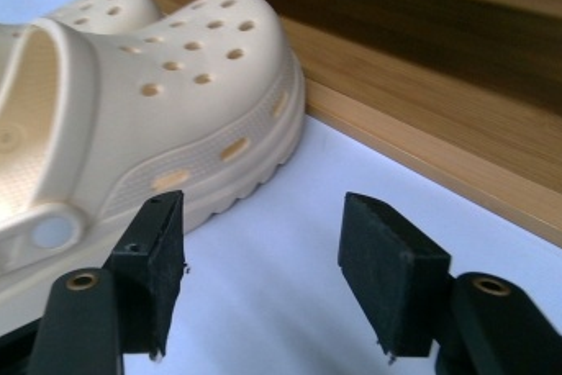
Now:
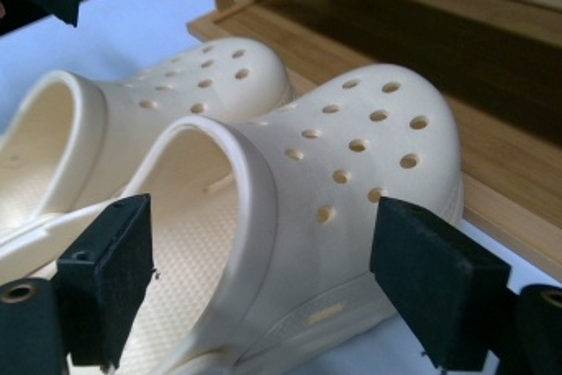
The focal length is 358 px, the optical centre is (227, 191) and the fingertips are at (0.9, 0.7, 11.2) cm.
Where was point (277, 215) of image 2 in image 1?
[100, 85]
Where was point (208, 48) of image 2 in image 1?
out of view
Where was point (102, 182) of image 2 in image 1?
out of view
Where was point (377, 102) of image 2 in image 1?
[215, 15]
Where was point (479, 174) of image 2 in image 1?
[328, 82]
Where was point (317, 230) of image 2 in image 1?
[141, 101]
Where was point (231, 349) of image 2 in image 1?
[79, 203]
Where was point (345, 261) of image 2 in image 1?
[174, 129]
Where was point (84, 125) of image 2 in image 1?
out of view
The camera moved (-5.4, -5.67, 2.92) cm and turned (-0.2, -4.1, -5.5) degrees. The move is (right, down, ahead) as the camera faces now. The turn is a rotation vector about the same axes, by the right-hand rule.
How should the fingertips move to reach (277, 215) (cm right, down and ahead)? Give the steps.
In image 1: (100, 85)
Lens distortion: small
With the camera's turn undone = (100, 85) rotated by (0.2, 4.1, 5.5) degrees = (138, 76)
Disparity in x = 138 - 277 = -139 px
Pixels from centre = 138 - 227 = -89 px
Depth = (focal length * move right - pixels from centre * move ahead) / disparity = (358 * (-5.4) - (-89) * 2.92) / (-139) = (-1933.2 - (-259.88)) / (-139) = -1673.32 / (-139) = 12.0 cm
Right of the camera = (x - centre x) * depth / focal length = (277 - 227) * 12.0 / 358 = 1.7 cm
Down from the camera = (y - centre y) * depth / focal length = (215 - 191) * 12.0 / 358 = 0.8 cm
Offset = (right, down, depth) - fingertips = (1.7, 0.8, 12.0) - (0.9, 0.7, 11.2) = (0.8, 0.1, 0.8) cm
Between the fingers? maybe
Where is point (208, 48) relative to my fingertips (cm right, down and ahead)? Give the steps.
In image 1: out of view, so can't triangulate
Depth ≈ 22.9 cm
Right of the camera = (x - centre x) * depth / focal length = (208 - 227) * 22.9 / 358 = -1.2 cm
Down from the camera = (y - centre y) * depth / focal length = (48 - 191) * 22.9 / 358 = -9.1 cm
Offset = (right, down, depth) - fingertips = (-1.2, -9.1, 22.9) - (0.9, 0.7, 11.2) = (-2.1, -9.8, 11.7) cm
Between the fingers? no
